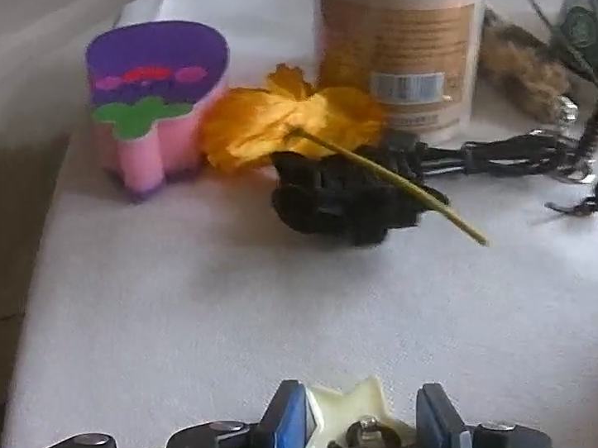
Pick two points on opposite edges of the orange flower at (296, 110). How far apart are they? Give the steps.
True span ≈ 7.1 cm
Edges: (201, 127), (371, 98)
Span in pixels = √((371 - 201)² + (127 - 98)²) = 172 px
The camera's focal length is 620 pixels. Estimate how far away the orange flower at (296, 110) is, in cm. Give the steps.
Depth = focal length × true span / span in pixels = 620 × 7.1 / 172 = 25.6 cm
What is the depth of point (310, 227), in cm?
21.8
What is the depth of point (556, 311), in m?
0.204
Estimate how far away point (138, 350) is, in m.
0.186
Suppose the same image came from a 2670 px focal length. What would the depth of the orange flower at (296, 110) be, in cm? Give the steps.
Depth = focal length × true span / span in pixels = 2670 × 7.1 / 172 = 110.2 cm
